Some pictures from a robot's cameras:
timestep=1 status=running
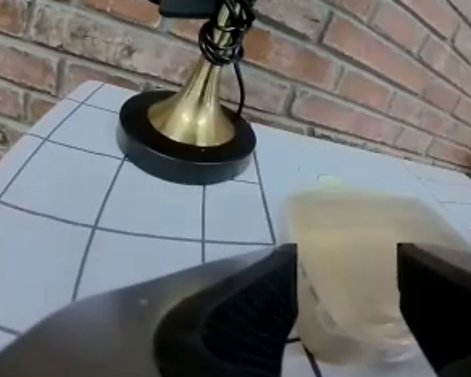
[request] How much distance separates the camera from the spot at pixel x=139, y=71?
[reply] 30.7 cm
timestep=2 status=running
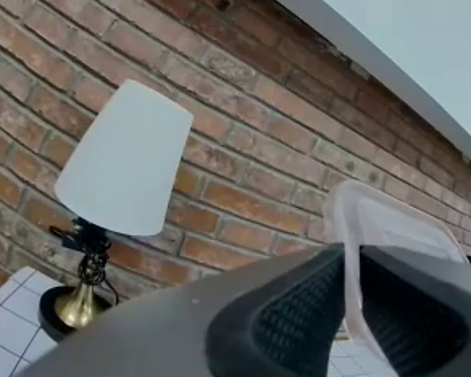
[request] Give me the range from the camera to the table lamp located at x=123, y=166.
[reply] 31.8 cm
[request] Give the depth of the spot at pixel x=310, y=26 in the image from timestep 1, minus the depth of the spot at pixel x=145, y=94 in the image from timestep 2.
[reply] -4.8 cm
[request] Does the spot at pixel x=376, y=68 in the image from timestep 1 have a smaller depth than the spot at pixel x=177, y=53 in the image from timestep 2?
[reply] yes
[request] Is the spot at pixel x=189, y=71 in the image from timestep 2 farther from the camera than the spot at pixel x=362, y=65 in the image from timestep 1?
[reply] yes
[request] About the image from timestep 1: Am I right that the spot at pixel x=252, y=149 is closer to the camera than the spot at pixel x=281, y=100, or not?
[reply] yes
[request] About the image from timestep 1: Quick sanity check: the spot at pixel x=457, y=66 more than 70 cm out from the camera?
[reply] no
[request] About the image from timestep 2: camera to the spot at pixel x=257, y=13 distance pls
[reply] 46.2 cm
